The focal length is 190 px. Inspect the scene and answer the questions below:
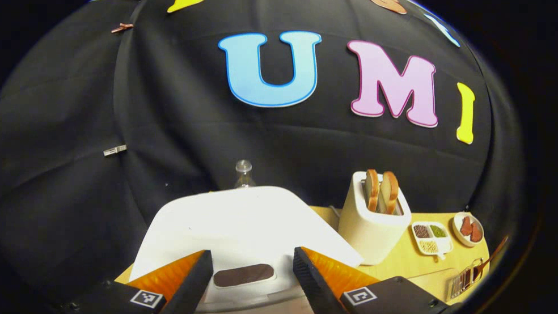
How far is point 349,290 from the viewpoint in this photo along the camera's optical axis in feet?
0.233

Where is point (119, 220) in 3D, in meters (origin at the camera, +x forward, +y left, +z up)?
(0.528, 0.707, -0.313)

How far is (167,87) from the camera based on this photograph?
554 millimetres

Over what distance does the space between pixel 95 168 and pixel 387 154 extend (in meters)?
1.096

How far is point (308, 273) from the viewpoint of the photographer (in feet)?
0.335

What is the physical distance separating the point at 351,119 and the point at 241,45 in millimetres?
443

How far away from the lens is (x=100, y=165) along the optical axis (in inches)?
18.29

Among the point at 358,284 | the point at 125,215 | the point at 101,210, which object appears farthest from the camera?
the point at 125,215

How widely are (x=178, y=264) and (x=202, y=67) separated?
65.8 centimetres

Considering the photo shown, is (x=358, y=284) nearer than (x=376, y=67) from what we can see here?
Yes

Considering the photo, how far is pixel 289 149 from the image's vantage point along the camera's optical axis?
592mm

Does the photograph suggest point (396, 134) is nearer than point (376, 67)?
No

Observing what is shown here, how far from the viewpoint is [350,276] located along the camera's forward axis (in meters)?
0.089

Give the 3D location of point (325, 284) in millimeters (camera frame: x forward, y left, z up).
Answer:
(82, -34, -85)

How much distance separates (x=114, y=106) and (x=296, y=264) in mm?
887

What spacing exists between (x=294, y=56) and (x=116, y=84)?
738 millimetres

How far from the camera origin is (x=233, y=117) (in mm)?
580

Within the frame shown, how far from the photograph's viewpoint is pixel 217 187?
68.3 centimetres

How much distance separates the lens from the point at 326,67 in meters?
0.489

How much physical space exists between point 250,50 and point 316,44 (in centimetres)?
21.0

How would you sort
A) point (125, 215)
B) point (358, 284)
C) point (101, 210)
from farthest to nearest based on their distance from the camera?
1. point (125, 215)
2. point (101, 210)
3. point (358, 284)

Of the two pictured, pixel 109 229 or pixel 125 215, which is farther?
pixel 125 215

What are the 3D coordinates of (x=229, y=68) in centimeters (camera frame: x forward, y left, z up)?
(52.6, 14.9, 34.1)
